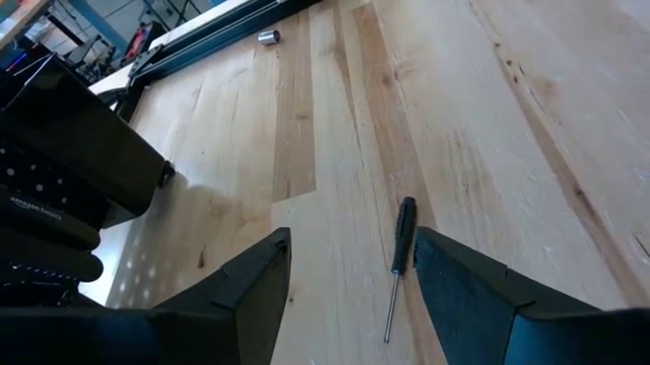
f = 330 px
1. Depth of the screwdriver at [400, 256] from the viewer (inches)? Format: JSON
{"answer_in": 8.5}
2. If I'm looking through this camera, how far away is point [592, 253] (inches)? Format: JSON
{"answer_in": 6.9}
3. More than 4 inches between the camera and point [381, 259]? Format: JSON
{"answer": true}
